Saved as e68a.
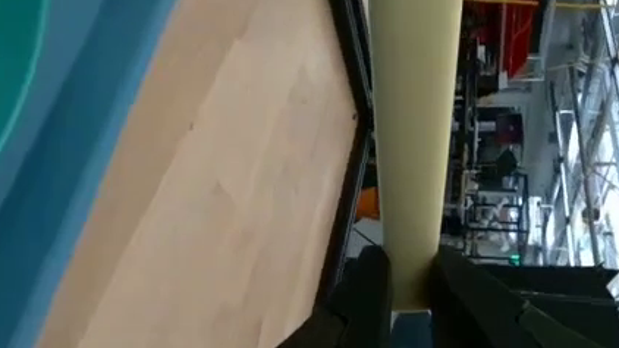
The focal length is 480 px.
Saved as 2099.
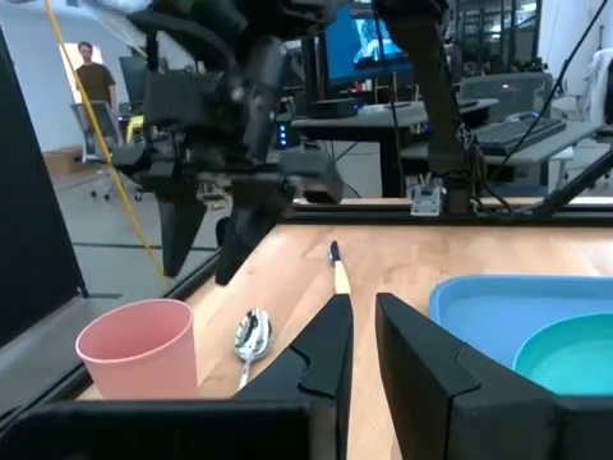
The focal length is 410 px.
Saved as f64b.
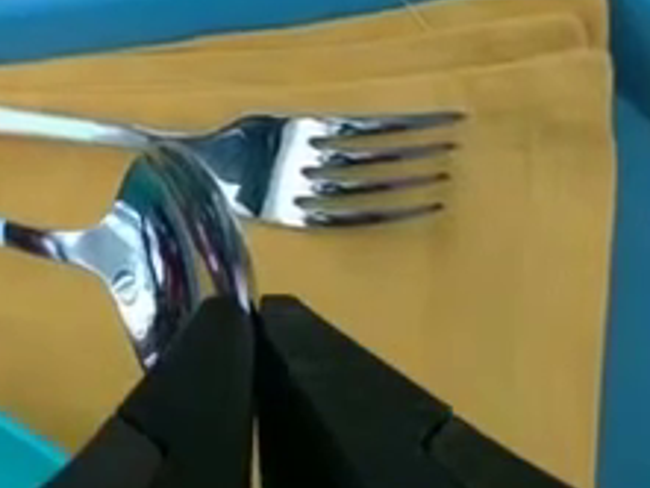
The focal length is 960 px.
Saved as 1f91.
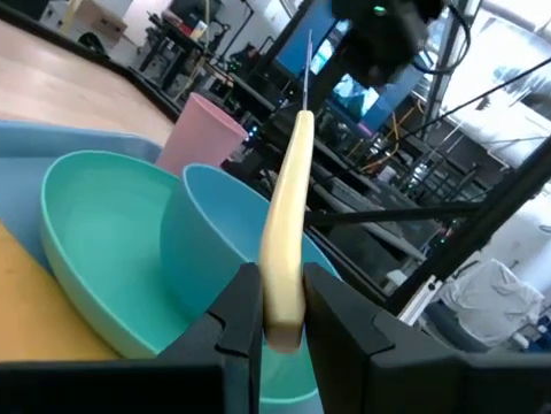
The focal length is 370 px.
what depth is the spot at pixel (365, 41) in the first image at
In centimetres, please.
63.8

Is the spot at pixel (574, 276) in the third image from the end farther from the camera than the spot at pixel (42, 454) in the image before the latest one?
yes

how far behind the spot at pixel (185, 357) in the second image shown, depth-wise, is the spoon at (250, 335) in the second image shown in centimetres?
14.0

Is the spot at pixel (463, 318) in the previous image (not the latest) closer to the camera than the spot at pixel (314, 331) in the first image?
no

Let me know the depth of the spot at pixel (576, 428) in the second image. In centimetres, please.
3.5

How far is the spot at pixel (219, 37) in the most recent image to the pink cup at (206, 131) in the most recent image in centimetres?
518.5

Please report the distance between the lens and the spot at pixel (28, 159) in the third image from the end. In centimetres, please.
253.6

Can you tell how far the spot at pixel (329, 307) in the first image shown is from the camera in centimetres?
7.3

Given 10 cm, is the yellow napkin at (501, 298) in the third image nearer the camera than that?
no

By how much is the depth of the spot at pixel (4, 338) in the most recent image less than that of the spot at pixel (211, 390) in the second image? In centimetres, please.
25.2

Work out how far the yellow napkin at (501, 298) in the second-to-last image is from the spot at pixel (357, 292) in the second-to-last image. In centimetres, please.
3.0

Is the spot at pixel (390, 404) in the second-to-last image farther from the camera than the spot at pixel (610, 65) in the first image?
no

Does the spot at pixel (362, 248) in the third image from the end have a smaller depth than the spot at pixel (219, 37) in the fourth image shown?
yes

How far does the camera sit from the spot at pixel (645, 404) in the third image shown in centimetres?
18.5

